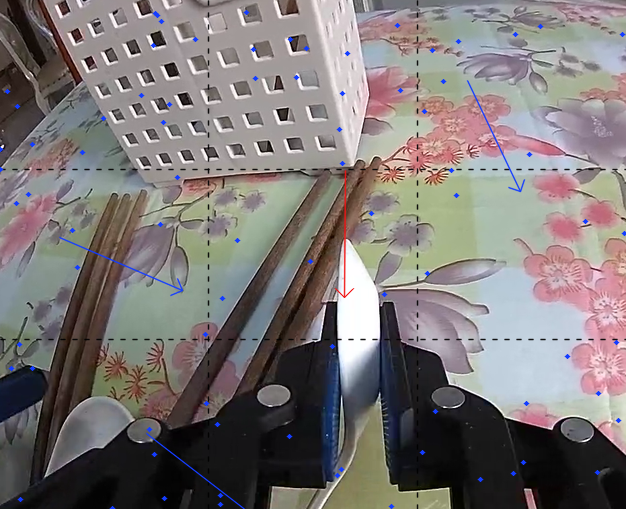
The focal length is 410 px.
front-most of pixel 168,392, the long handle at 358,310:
long handle at 358,310
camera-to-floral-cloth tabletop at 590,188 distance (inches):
6.6
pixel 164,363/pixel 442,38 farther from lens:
pixel 442,38
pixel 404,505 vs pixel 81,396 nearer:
pixel 404,505
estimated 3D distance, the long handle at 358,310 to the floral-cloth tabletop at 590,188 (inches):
5.6
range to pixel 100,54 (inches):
7.1
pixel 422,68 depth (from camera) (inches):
10.9
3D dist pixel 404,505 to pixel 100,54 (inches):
9.5
